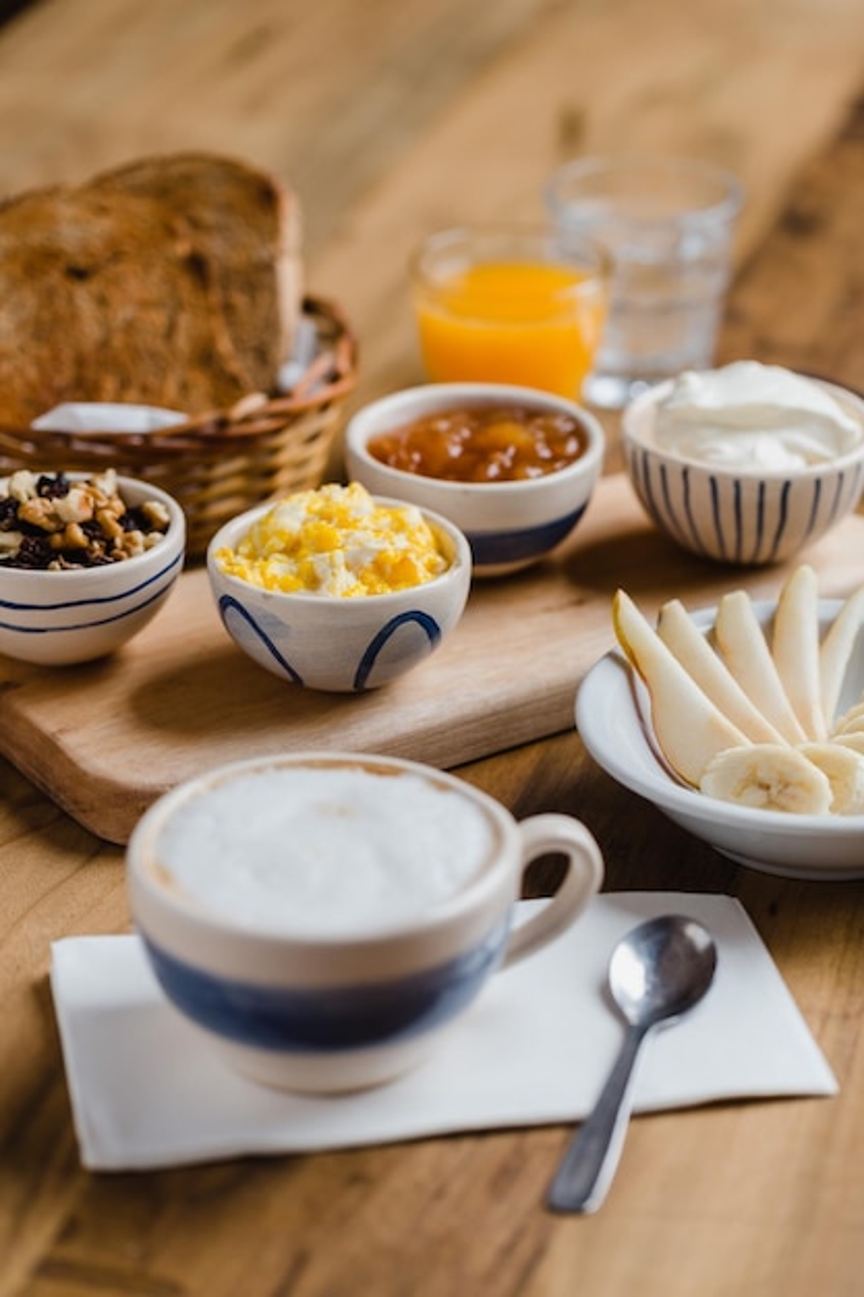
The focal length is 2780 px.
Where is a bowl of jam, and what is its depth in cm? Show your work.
Location: (483, 463)
Opposite edges: (347, 429), (591, 492)
Size in pixels = sqrt((591 - 347)^2 + (492 - 429)^2) = 252 px
Actual size ≈ 9.0 cm
Depth = focal length * actual size / size in pixels = 2780 * 9.0 / 252 = 99.3 cm
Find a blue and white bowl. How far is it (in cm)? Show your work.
Location: (340, 622)
Opposite edges: (220, 616), (458, 618)
Size in pixels = sqrt((458 - 220)^2 + (618 - 616)^2) = 238 px
Actual size ≈ 7.6 cm
Depth = focal length * actual size / size in pixels = 2780 * 7.6 / 238 = 88.8 cm
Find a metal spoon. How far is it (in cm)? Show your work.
Location: (645, 1005)
Opposite edges: (568, 1211), (682, 916)
Size in pixels = sqrt((682 - 568)^2 + (1211 - 916)^2) = 316 px
Actual size ≈ 8.7 cm
Depth = focal length * actual size / size in pixels = 2780 * 8.7 / 316 = 76.5 cm
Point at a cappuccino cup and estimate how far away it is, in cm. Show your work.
Location: (340, 910)
Opposite edges: (137, 927), (601, 877)
Size in pixels = sqrt((601 - 137)^2 + (927 - 877)^2) = 467 px
Actual size ≈ 11.8 cm
Depth = focal length * actual size / size in pixels = 2780 * 11.8 / 467 = 70.2 cm
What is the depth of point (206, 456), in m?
0.98
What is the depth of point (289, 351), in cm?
111.8
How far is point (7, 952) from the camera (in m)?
0.80
